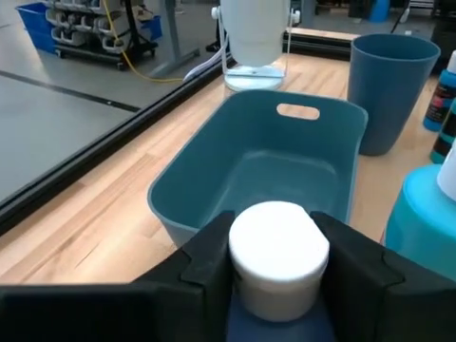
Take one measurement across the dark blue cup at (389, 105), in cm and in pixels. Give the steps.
Real size ≈ 13.0 cm
Opposite edges: (386, 152), (396, 34)
Size in pixels = sqrt((396 - 386)^2 + (152 - 34)^2) = 118 px
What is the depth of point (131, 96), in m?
2.361
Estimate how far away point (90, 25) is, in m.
2.636
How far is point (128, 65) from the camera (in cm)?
277.7
